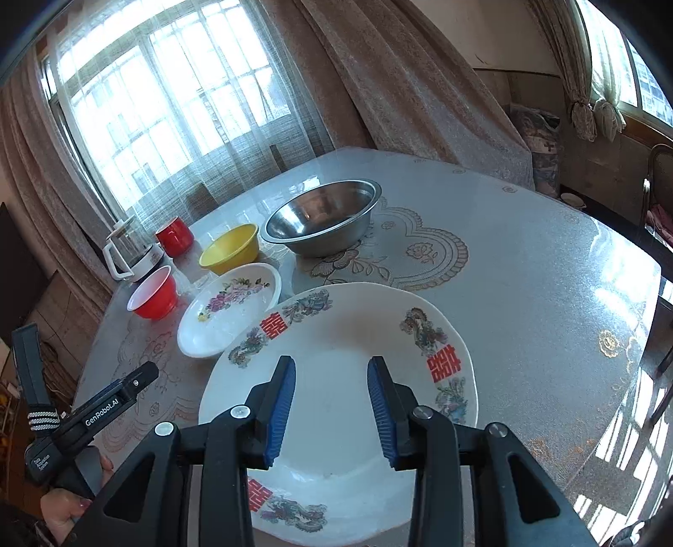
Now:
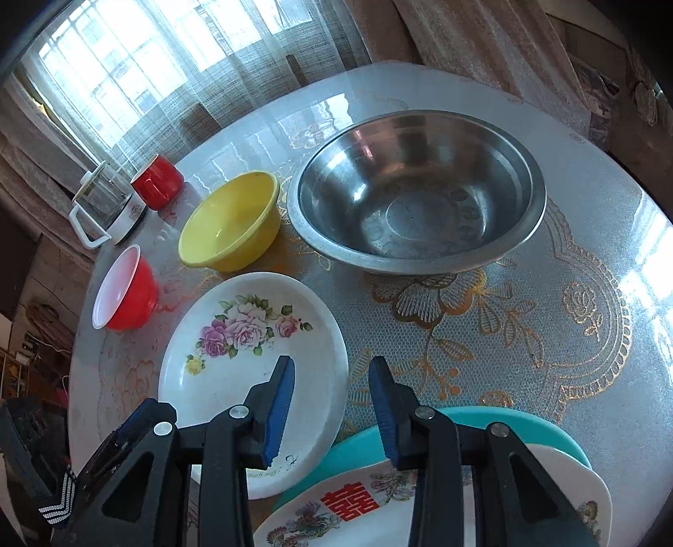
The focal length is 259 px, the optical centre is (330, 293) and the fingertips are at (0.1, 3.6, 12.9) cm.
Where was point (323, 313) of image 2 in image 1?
[275, 273]
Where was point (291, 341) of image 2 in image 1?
[259, 293]
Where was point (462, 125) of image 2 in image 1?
[345, 184]
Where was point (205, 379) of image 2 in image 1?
[208, 324]
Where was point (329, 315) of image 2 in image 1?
[277, 274]
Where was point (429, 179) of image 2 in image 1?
[335, 218]
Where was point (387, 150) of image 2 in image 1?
[312, 208]
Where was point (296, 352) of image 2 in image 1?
[261, 296]
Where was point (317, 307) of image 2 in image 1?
[273, 272]
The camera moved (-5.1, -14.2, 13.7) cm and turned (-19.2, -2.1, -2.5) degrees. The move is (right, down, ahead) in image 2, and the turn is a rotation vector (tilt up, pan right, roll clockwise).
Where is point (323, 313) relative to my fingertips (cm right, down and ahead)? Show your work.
In image 1: (275, 273)
Lens distortion: small
Without the rotation = (275, 273) rotated by (19.2, 2.1, 2.5) degrees = (283, 178)
Parallax in y = 178 - 313 = -135 px
Pixels from centre = 178 - 293 = -115 px
Depth = (focal length * move down - pixels from centre * move ahead) / parallax = (259 * (-14.2) - (-115) * 13.7) / (-135) = (-3677.8 - (-1575.5)) / (-135) = -2102.3 / (-135) = 15.6 cm
Right of the camera = (x - centre x) * depth / focal length = (323 - 330) * 15.6 / 259 = -0.4 cm
Down from the camera = (y - centre y) * depth / focal length = (313 - 293) * 15.6 / 259 = 1.2 cm
From the fingertips = (right, down, depth) - fingertips = (-0.4, 1.2, 15.6) - (0.1, 3.6, 12.9) = (-0.5, -2.4, 2.7) cm
If I closed now, would that point be between the fingertips? no
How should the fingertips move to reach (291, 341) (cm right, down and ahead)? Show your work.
In image 1: (259, 293)
Lens distortion: small
Without the rotation = (259, 293) rotated by (19.2, 2.1, 2.5) degrees = (267, 200)
Parallax in y = 200 - 341 = -141 px
Pixels from centre = 200 - 293 = -93 px
Depth = (focal length * move down - pixels from centre * move ahead) / parallax = (259 * (-14.2) - (-93) * 13.7) / (-141) = (-3677.8 - (-1274.1)) / (-141) = -2403.7 / (-141) = 17.0 cm
Right of the camera = (x - centre x) * depth / focal length = (291 - 330) * 17.0 / 259 = -2.6 cm
Down from the camera = (y - centre y) * depth / focal length = (341 - 293) * 17.0 / 259 = 3.2 cm
From the fingertips = (right, down, depth) - fingertips = (-2.6, 3.2, 17.0) - (0.1, 3.6, 12.9) = (-2.7, -0.4, 4.1) cm
If I closed now, would that point be between the fingertips? no
